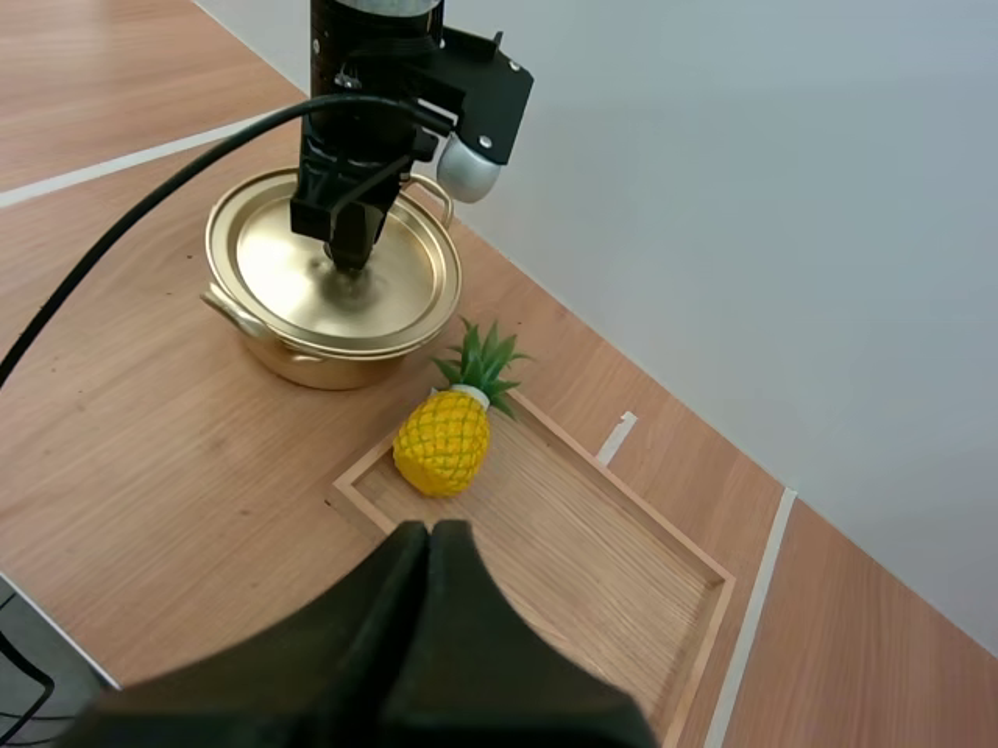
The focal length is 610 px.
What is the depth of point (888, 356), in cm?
45.4
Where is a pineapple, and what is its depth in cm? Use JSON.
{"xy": [442, 443], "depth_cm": 37.0}
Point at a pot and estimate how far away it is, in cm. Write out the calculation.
Position in the image: (328, 328)
Endpoints: (212, 274), (460, 286)
Size in the image = sqrt((460 - 212)**2 + (286 - 274)**2) = 248 px
Actual size ~ 16.5 cm
Depth = focal length * actual size / size in the image = 610 * 16.5 / 248 = 40.6 cm
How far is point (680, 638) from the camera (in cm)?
42.2
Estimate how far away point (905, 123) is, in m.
0.372
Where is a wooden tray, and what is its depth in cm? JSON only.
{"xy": [618, 591], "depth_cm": 42.4}
